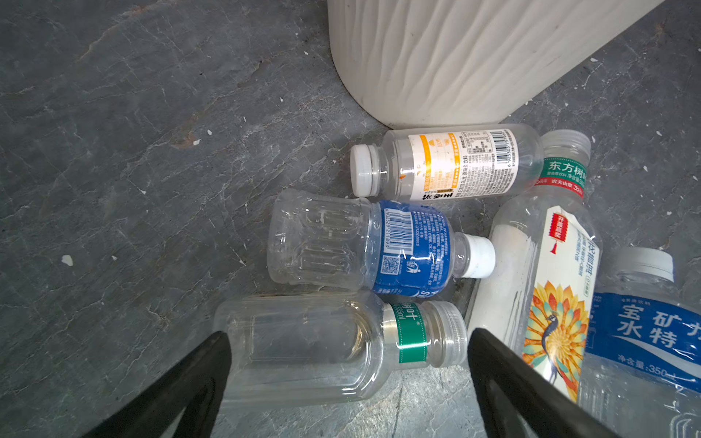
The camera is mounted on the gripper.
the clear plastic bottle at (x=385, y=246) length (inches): 6.2
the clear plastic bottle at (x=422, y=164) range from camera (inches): 7.0
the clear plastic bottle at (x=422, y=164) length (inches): 5.9
